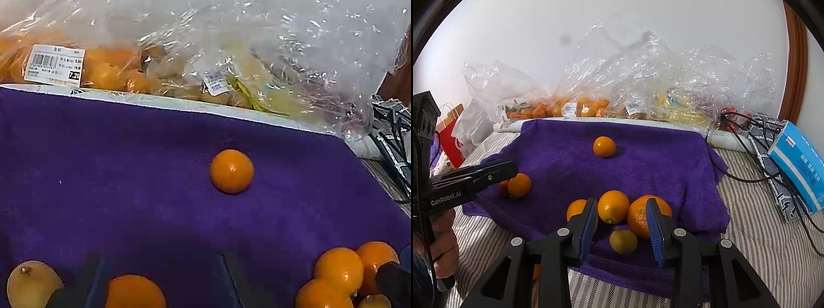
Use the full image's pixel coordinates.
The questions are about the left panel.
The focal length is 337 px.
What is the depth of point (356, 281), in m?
0.178
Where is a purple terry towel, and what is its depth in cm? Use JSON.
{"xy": [80, 178], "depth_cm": 21.4}
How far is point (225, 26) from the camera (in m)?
0.332
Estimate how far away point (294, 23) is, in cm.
33.7
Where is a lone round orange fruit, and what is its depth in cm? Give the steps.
Pixel: (232, 171)
Edge pixels: (231, 148), (231, 194)
Span in the image = 194 − 148 = 46 px
Actual span ≈ 3.3 cm
Depth = focal length × actual span / span in the image = 337 × 3.3 / 46 = 24.2 cm
